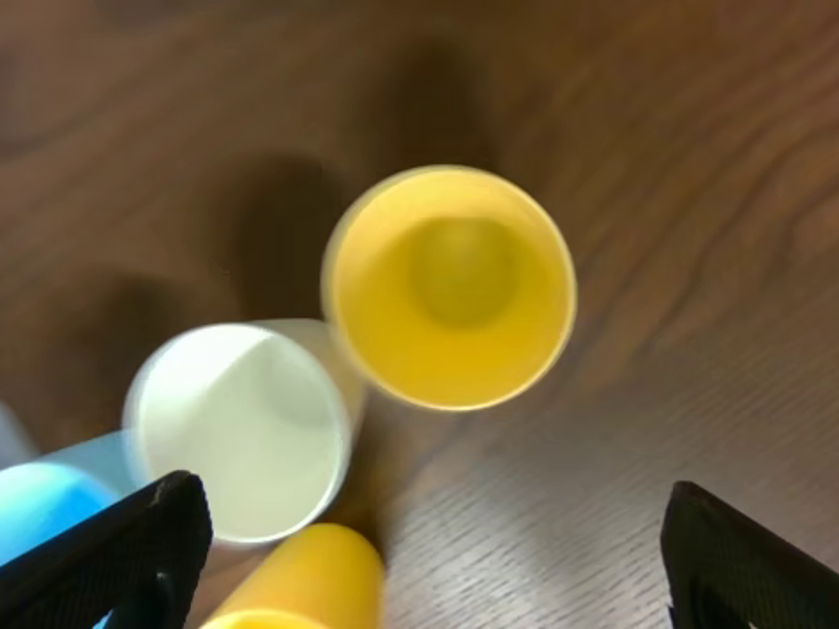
Question: How far ahead, along the approach direction, is the yellow cup at (451, 285) from the gripper fingers?
Answer: Approximately 16.9 cm

Question: aligned with the yellow cup at (451, 285) within 4.4 cm?
Answer: Yes

